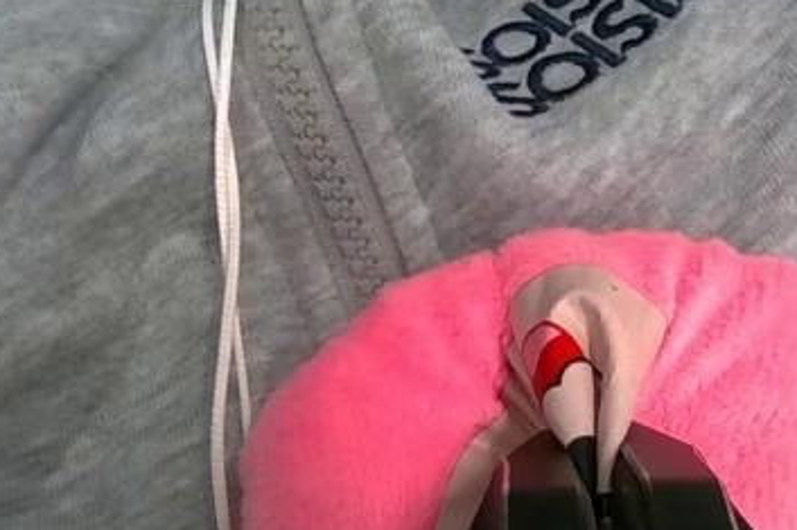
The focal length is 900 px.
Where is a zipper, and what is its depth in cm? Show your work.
Position in the image: (308, 125)
Endpoints: (275, 136), (343, 111)
Span in the image = √((343 − 275)² + (136 − 111)²) = 72 px
Real span ≈ 1.1 cm
Distance from the camera = focal length × real span / span in the image = 900 × 1.1 / 72 = 13.8 cm
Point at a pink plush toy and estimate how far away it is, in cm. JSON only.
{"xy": [750, 361], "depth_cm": 10.4}
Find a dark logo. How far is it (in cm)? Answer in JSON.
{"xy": [606, 5], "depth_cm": 14.6}
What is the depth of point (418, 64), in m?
0.14
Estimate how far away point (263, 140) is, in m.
0.14
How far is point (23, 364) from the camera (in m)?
0.12
